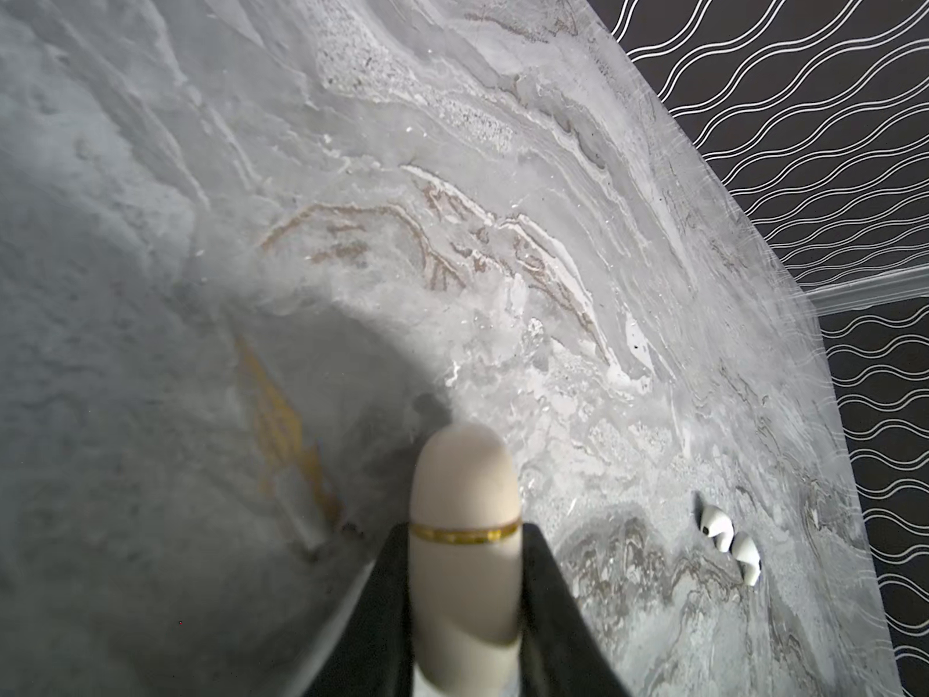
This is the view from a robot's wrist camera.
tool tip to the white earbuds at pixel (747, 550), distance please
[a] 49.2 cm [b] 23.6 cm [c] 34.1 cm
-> b
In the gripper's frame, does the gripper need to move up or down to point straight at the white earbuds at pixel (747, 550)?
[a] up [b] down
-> b
